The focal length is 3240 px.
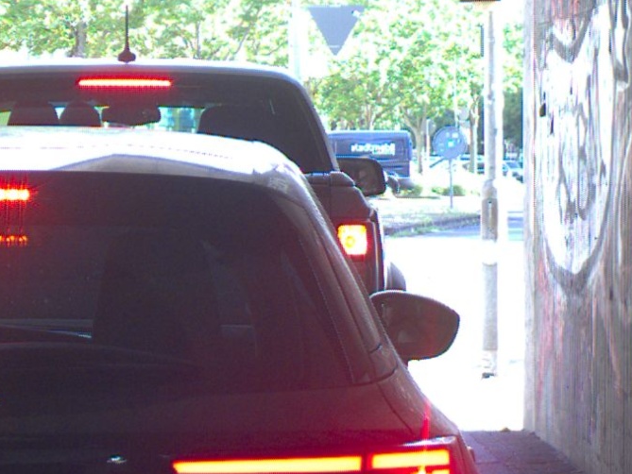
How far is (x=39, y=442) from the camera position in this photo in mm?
4644

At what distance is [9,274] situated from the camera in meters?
4.84

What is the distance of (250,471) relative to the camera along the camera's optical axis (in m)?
4.68

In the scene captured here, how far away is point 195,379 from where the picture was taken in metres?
4.92

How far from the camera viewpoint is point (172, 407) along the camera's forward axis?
15.6ft

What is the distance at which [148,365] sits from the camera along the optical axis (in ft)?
16.1

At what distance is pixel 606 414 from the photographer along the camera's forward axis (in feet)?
46.9

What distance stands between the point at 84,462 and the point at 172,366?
38 cm

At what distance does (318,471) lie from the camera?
4.73 meters

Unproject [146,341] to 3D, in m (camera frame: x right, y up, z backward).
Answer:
(-0.26, -0.16, -4.97)

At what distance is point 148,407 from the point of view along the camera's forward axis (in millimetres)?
4770

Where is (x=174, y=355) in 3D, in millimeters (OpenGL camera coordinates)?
(-217, -180, -4938)

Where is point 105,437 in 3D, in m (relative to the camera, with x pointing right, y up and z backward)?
(-0.30, -0.29, -4.67)
